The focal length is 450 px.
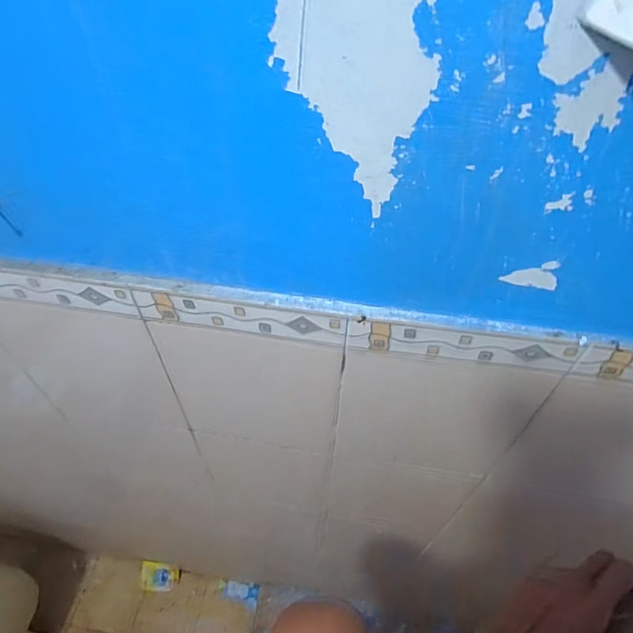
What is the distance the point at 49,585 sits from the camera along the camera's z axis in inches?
58.99

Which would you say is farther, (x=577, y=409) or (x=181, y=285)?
(x=577, y=409)

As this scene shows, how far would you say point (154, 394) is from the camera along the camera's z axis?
1.62m

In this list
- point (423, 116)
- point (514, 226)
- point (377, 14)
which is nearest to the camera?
point (377, 14)

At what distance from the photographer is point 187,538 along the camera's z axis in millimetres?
1616

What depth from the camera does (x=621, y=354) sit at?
0.37 meters

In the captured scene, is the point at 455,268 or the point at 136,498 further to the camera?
the point at 136,498

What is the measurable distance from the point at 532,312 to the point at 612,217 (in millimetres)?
99

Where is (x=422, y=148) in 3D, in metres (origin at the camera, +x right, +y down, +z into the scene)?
(0.063, -0.102, 0.260)

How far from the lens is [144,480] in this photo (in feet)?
5.36

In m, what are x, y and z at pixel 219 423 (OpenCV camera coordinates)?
(-0.358, 0.387, 1.690)

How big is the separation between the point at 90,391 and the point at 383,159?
1.59m

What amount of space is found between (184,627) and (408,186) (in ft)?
5.61

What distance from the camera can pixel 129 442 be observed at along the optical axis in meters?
1.62

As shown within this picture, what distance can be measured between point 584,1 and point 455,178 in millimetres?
105

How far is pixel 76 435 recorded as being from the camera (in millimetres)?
1580

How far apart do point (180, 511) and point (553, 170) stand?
1.69 m

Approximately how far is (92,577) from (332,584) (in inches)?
31.81

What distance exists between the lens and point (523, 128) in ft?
0.80

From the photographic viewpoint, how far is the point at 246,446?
5.628 ft

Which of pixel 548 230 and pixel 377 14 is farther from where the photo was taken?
pixel 548 230

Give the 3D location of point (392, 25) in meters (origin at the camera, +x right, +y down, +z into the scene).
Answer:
(0.038, -0.145, 0.212)

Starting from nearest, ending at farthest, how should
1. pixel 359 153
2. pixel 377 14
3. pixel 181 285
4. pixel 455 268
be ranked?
pixel 377 14, pixel 359 153, pixel 455 268, pixel 181 285
